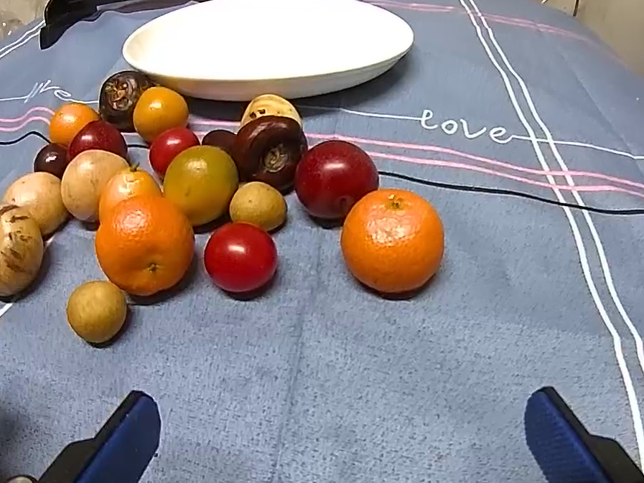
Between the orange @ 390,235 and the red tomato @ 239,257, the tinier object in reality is the red tomato.
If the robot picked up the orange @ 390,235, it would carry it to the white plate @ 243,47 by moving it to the left in the frame.
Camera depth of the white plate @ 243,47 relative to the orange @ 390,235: farther.
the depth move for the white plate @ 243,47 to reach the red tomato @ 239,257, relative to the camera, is closer
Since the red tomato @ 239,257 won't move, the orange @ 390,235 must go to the left in the image to meet it.
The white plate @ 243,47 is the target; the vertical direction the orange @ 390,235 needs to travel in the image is up.
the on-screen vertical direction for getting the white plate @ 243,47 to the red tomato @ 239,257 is down
